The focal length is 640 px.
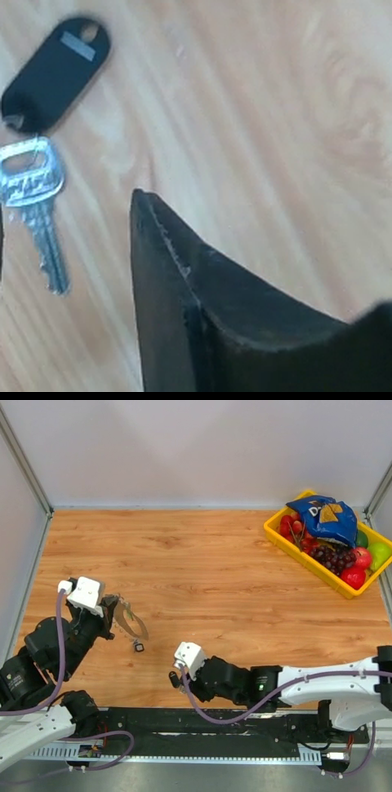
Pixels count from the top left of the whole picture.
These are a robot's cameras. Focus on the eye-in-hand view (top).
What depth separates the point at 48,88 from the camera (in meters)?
0.214

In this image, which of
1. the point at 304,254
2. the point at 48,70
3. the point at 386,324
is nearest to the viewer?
the point at 386,324

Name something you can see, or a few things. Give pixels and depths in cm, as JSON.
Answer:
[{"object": "silver key", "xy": [34, 195], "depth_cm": 21.5}, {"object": "black tag", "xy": [57, 71], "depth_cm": 21.5}]

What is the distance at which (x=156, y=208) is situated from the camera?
129 mm

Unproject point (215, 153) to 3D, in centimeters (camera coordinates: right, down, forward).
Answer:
(0.6, -1.5, 23.0)

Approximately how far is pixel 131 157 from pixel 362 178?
3.25 inches

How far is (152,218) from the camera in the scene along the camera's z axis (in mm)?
122

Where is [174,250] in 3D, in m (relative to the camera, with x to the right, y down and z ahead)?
(-0.004, 0.009, 0.106)

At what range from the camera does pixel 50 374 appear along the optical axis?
217 millimetres

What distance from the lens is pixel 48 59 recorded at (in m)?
0.214

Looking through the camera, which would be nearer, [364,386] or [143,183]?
[364,386]

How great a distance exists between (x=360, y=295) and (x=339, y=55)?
85 mm

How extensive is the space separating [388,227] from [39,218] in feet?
0.402

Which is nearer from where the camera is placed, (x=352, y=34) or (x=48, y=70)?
(x=48, y=70)

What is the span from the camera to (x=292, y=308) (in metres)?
0.086

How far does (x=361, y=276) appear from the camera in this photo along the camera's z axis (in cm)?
24.1

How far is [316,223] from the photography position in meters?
0.238

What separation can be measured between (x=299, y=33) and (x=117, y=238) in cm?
9.8
